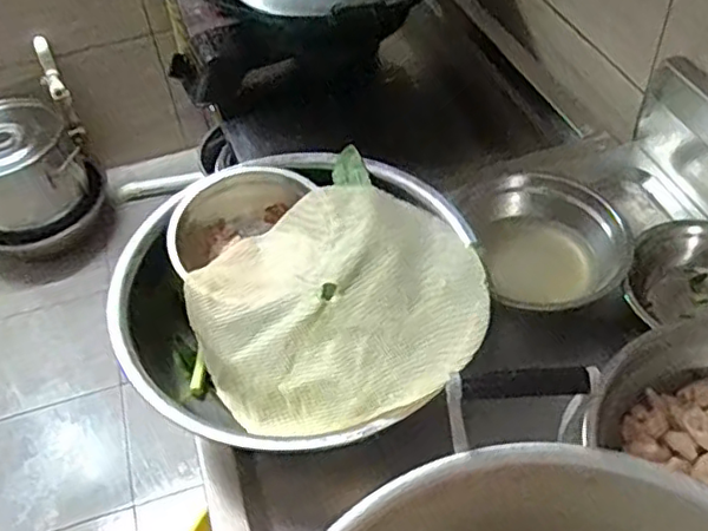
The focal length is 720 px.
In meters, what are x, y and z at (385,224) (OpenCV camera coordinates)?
(0.031, -0.041, 0.720)

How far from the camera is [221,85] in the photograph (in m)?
1.277

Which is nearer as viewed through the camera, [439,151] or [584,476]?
[584,476]

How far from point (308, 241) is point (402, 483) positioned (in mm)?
358

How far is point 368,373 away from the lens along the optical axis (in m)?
0.623

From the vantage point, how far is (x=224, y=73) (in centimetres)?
124.8

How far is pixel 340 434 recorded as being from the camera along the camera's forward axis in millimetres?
564

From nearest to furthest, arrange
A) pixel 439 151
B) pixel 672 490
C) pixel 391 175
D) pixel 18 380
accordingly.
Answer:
1. pixel 672 490
2. pixel 391 175
3. pixel 439 151
4. pixel 18 380

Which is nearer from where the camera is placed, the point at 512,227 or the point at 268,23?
the point at 512,227

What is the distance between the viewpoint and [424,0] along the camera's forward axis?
122.8cm

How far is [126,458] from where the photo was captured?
160.8cm

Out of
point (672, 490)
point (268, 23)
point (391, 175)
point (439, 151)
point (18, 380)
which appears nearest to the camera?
point (672, 490)

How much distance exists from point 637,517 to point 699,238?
15.24 inches

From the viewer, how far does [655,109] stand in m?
0.890

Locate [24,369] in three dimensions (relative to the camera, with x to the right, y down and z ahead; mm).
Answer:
(-824, 261, 1789)

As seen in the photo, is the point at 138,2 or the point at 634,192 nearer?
the point at 634,192

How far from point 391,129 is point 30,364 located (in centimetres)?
107.4

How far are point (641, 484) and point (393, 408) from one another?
215 millimetres

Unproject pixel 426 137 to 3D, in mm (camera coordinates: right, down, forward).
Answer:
(157, -277, 1550)

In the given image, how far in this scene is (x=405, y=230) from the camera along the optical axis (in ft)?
2.335

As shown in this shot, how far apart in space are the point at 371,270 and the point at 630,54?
30.46 inches

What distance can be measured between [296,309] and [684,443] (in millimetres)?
356

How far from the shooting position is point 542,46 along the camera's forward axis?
130.5 cm
